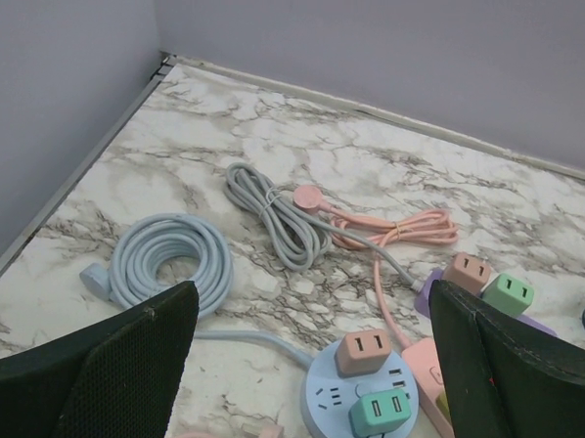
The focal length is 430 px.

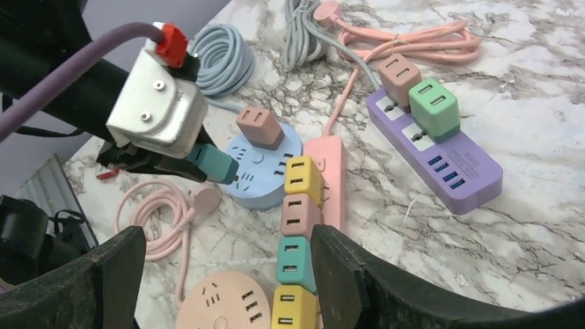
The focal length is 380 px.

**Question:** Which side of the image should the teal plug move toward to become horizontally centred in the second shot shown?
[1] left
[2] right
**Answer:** [1] left

